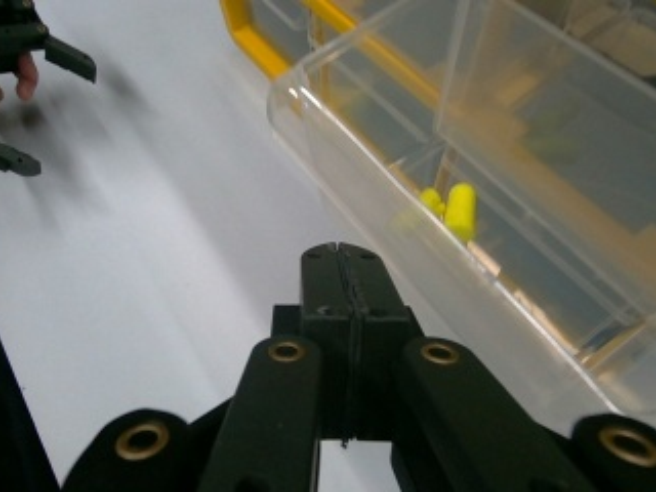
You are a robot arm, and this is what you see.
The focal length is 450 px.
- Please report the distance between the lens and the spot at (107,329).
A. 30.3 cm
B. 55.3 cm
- A
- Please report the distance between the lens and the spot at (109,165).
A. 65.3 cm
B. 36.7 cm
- B
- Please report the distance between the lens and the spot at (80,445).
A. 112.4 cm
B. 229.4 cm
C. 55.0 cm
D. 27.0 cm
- D
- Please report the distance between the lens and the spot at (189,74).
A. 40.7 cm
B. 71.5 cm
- A
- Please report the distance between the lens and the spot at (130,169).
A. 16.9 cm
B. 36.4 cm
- B
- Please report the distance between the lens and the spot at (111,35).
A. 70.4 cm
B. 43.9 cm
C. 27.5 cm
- B
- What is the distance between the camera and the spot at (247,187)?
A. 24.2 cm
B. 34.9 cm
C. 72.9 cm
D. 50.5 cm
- B
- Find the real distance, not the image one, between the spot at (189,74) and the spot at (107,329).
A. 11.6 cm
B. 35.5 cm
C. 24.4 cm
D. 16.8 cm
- C
